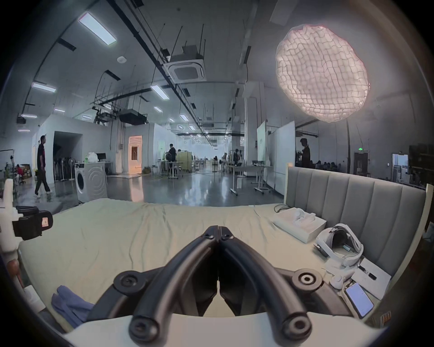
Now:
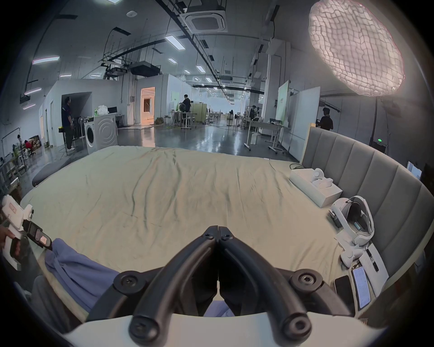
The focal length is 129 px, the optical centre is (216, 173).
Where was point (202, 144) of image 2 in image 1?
[190, 194]
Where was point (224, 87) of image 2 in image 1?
[206, 134]
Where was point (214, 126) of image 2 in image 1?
[200, 173]
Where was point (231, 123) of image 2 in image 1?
[216, 169]
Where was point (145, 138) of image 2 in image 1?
[134, 188]
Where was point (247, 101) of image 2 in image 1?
[230, 145]
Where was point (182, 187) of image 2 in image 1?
[174, 245]
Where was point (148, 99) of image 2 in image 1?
[135, 147]
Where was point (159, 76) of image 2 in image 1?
[146, 125]
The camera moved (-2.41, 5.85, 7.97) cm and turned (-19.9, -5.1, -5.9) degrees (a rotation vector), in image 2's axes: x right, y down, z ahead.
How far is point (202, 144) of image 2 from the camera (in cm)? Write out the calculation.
Match in image 1: (190, 194)
Lens distortion: small
Without the rotation = (190, 194) rotated by (19.9, 5.1, 5.9) degrees = (202, 147)
Parallax in y = 147 - 144 = 3 px, too small to triangulate
Depth: about 323.1 cm
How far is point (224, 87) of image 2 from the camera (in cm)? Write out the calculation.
Match in image 1: (206, 134)
Lens distortion: too large to triangulate
Depth: about 598.8 cm
